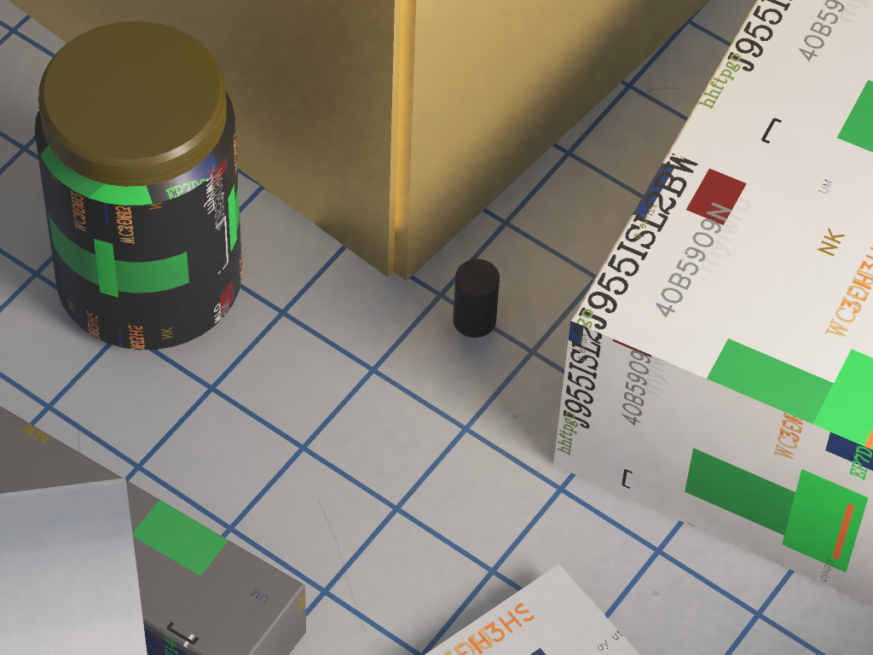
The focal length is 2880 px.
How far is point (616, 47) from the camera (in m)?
1.123
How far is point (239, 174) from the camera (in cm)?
111.7
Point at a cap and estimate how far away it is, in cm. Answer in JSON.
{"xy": [476, 298], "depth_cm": 105.6}
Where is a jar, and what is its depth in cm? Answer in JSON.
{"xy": [140, 184], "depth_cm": 98.4}
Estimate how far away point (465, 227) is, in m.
1.106
